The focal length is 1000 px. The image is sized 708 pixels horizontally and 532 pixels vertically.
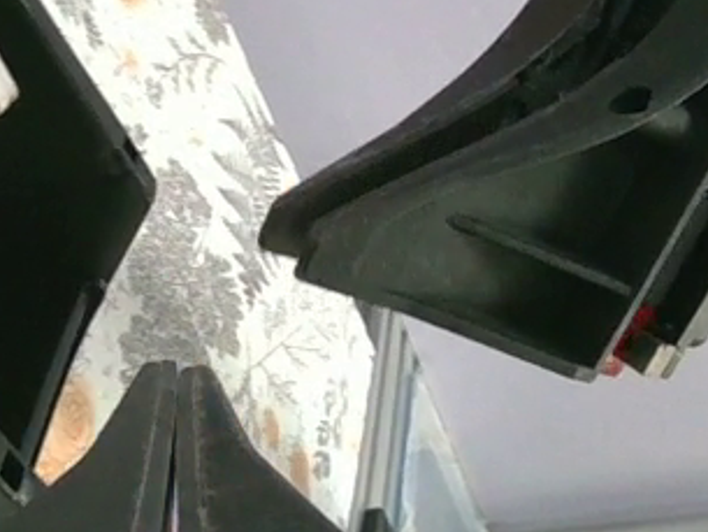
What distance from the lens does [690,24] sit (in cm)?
23.6

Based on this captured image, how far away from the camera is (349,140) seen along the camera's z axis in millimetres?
726

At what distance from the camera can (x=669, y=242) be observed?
0.798ft

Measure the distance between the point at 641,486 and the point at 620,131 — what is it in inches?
28.10

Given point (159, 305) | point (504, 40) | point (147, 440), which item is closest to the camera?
point (147, 440)

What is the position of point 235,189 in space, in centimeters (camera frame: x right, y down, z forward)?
(-6.9, -4.4, 56.6)

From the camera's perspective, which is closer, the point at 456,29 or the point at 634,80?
the point at 634,80

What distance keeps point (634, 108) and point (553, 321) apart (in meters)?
0.054

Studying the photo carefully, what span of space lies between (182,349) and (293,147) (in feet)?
0.989

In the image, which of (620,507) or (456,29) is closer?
(456,29)

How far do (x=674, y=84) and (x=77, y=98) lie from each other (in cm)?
14.8

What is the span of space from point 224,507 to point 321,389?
0.540 metres

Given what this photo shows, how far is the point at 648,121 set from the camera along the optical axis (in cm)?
24.0

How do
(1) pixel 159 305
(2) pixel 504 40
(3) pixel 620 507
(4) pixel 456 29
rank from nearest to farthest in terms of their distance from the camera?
(2) pixel 504 40 < (1) pixel 159 305 < (4) pixel 456 29 < (3) pixel 620 507

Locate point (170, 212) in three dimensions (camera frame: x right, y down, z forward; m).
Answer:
(-0.091, -0.026, 0.480)

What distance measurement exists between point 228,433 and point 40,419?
17.8cm

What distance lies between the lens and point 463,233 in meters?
0.232

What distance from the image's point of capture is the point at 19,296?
306mm

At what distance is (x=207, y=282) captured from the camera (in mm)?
501

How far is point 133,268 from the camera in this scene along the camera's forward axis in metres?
0.433

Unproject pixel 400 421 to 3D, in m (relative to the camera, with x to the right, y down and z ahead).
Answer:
(0.031, 0.116, 0.761)

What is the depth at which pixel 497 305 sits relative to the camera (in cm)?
24.5

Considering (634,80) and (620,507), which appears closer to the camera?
(634,80)
